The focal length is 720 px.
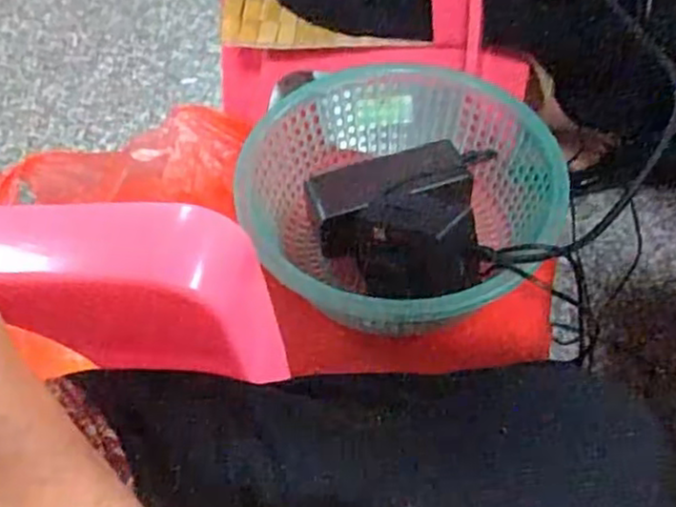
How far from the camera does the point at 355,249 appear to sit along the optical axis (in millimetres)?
548

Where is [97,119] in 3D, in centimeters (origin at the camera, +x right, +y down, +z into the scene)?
(-38.0, -21.2, 114.4)

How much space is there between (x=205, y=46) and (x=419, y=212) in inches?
32.34

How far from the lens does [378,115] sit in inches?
24.99

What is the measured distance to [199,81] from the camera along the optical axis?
1.193 meters

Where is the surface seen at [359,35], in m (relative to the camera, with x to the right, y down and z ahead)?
(0.021, -0.207, 0.689)

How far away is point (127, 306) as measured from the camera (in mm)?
327

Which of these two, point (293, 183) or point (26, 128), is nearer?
point (293, 183)

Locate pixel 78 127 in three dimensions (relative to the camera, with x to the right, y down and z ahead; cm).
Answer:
(-40.7, -19.8, 113.5)

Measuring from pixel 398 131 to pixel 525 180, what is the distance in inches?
4.76

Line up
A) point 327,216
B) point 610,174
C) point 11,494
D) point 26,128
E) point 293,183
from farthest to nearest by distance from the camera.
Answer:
point 26,128 > point 610,174 > point 293,183 > point 327,216 > point 11,494

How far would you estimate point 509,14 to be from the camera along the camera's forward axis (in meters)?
0.642

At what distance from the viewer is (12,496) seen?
23.9 cm

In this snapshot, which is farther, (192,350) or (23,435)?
(192,350)

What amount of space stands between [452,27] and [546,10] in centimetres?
8.3

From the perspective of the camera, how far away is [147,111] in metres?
1.151

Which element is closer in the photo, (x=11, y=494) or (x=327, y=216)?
(x=11, y=494)

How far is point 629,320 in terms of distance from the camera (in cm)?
86.3

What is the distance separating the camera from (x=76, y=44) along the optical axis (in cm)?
126.6

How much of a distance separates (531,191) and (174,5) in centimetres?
93.9

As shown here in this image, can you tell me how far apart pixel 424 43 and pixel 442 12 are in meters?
0.036

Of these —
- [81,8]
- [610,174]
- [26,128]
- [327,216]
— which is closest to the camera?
[327,216]

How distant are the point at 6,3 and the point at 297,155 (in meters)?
1.032
